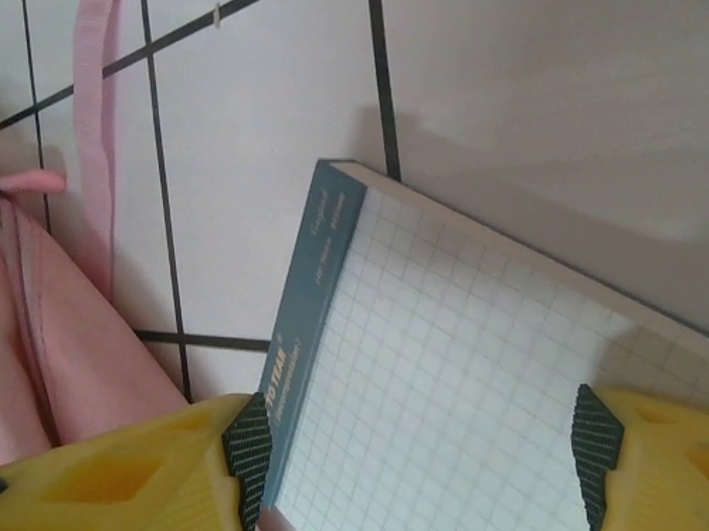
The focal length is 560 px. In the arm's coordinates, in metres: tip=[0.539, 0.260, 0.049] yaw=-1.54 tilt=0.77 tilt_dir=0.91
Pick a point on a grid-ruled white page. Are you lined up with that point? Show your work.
Grid-ruled white page: at (457, 353)
Where the gripper would land, going straight down: (485, 387)
Error right in the picture: about -0.006 m
Error up in the picture: about 0.006 m
Picture right, in the arm's axes = (cos(yaw), sin(yaw)) = (cos(-1.54), sin(-1.54)) = (0.031, -1.000)
Picture up, in the arm's axes = (-sin(yaw), cos(yaw)) = (1.000, 0.031)
Move = error right * picture right + error up * picture up = -0.006 * (0.031, -1.000) + 0.006 * (1.000, 0.031) = (0.006, 0.006) m
New position = tip + move = (0.539, 0.260) + (0.006, 0.006) = (0.545, 0.266) m
Distance to move = sqrt(0.006^2 + 0.006^2) = 0.008 m
Lined up (within 0.02 m)? 0.008 < 0.02, so yes
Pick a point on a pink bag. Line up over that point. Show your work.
Pink bag: at (54, 370)
Where the gripper would land, going straight down: (485, 387)
Error right in the picture: about -0.152 m
Error up in the picture: about -0.015 m (measured parallel to the ground, though from here the point appears above the landing spot)
Picture right, in the arm's axes = (cos(yaw), sin(yaw)) = (cos(-1.54), sin(-1.54)) = (0.031, -1.000)
Picture up, in the arm's axes = (-sin(yaw), cos(yaw)) = (1.000, 0.031)
Move = error right * picture right + error up * picture up = -0.152 * (0.031, -1.000) + (-0.015) * (1.000, 0.031) = (-0.020, 0.152) m
New position = tip + move = (0.539, 0.260) + (-0.020, 0.152) = (0.519, 0.412) m
Distance to move = sqrt((-0.020)^2 + 0.152^2) = 0.153 m
Lined up to begin with (within 0.02 m)? 0.153 >= 0.02, so no
